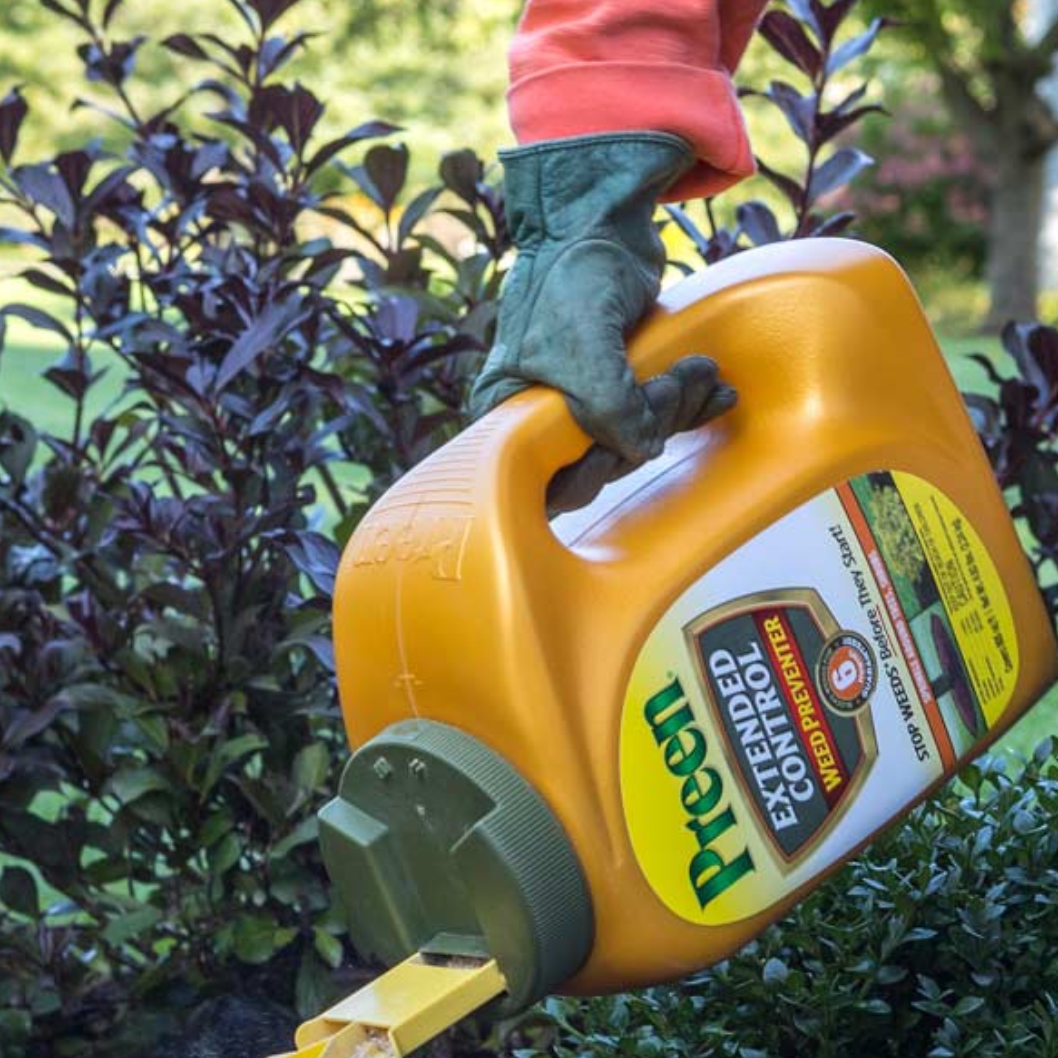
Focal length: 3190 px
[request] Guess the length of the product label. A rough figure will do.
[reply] Around 0.17 m
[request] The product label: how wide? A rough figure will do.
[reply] Around 0.11 m
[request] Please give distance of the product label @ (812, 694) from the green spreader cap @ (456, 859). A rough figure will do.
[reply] Around 0.15 m
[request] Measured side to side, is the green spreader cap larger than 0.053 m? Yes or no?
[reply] Yes
